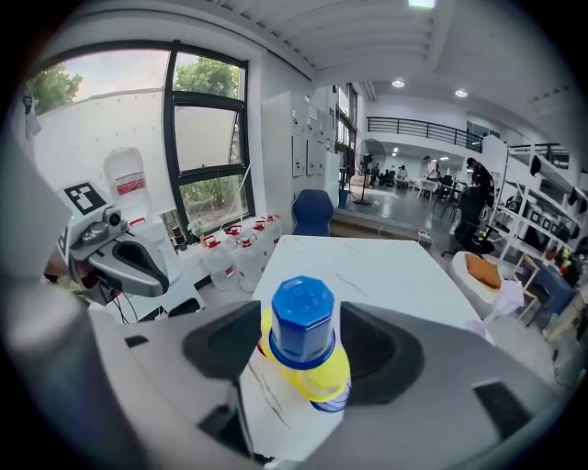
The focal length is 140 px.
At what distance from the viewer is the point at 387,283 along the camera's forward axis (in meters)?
0.387

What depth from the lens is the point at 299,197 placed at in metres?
1.492

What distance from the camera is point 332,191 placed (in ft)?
7.783

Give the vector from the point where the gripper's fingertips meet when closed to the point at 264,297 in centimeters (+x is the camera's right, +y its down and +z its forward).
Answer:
(-9.0, 12.6, 25.1)

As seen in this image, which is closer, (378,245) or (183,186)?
(378,245)

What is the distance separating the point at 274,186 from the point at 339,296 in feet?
4.846

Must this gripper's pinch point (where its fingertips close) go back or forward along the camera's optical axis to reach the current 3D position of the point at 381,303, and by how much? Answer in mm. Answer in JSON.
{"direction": "forward", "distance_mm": 219}

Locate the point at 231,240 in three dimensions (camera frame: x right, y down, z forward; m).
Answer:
(-0.630, 0.071, 1.208)

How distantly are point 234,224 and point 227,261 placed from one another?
0.705 m

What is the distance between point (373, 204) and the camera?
10.228 feet

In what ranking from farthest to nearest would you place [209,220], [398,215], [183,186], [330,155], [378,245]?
1. [398,215]
2. [330,155]
3. [209,220]
4. [183,186]
5. [378,245]

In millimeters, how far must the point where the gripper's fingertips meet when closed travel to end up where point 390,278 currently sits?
440

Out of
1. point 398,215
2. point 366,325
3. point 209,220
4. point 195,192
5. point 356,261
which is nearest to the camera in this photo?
point 366,325

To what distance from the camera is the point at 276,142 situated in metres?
1.331

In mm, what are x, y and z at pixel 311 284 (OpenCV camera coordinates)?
(10, 40, 106)

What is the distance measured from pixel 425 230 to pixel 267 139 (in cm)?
277.5

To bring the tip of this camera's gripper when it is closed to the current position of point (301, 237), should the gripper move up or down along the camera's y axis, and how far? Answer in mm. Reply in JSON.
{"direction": "up", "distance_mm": 34}

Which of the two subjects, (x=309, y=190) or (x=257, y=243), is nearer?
(x=257, y=243)

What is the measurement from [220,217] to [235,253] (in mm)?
845

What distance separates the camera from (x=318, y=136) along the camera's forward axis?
161.2cm

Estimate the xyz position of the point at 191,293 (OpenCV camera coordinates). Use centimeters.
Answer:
(-87.0, 48.6, 90.6)

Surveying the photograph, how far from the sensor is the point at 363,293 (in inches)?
14.29

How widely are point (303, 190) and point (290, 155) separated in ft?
1.314

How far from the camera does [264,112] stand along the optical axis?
49.02 inches

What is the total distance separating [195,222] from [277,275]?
122.6 cm

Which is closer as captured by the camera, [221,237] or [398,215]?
[221,237]

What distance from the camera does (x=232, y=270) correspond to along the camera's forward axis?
1233mm
